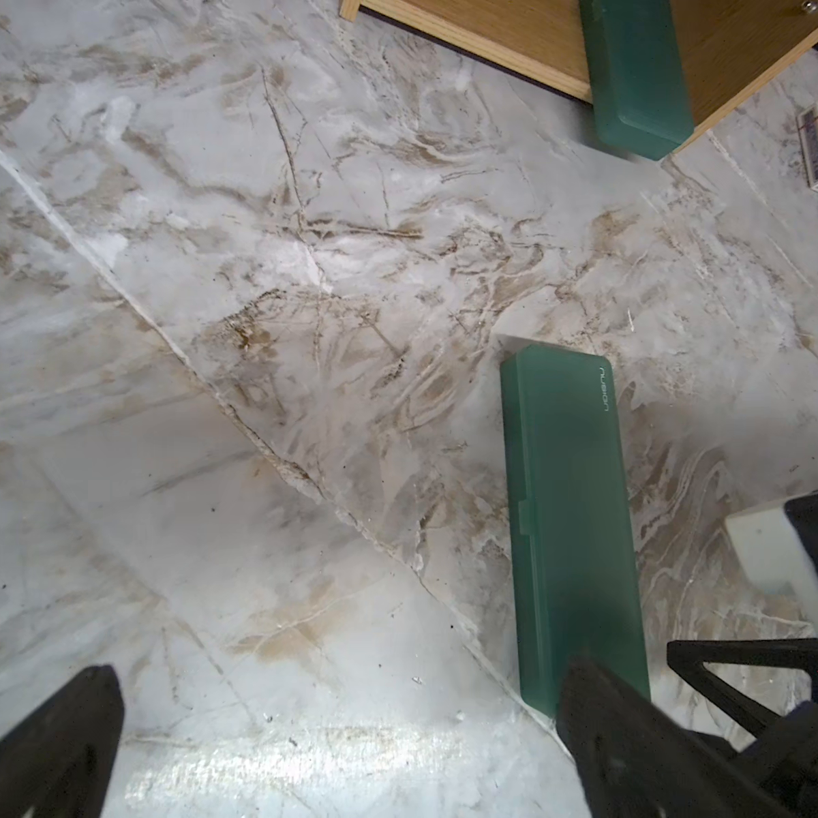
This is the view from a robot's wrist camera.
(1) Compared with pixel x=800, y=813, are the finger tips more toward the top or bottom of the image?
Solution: top
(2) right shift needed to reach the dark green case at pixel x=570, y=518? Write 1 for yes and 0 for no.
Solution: 1
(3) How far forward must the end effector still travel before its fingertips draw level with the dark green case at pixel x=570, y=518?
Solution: roughly 14.4 cm
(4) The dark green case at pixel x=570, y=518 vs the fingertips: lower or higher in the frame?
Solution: higher
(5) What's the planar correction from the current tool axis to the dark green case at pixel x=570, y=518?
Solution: 12.8 cm to the right, 7.1 cm down
